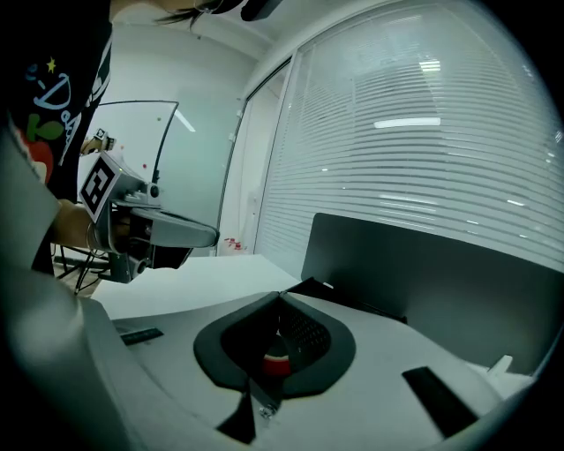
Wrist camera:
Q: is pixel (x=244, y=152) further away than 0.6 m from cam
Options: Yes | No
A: Yes
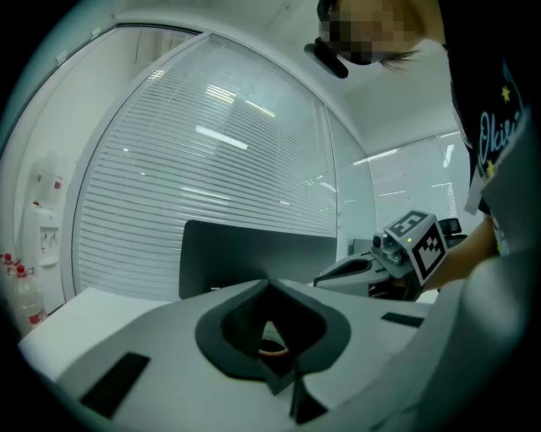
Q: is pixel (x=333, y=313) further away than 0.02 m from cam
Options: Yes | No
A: Yes
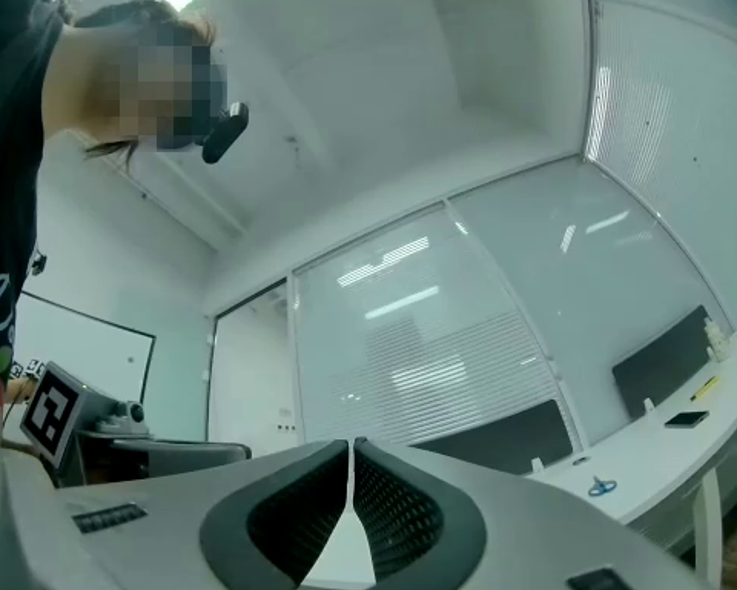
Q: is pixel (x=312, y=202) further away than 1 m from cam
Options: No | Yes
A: Yes
